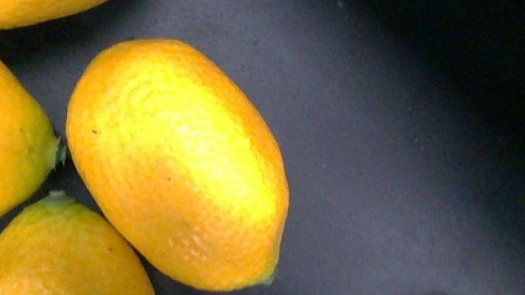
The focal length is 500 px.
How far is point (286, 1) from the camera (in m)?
0.171
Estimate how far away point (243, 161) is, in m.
0.127
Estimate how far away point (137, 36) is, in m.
0.163
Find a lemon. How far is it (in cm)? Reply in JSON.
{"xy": [179, 160], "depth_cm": 12.3}
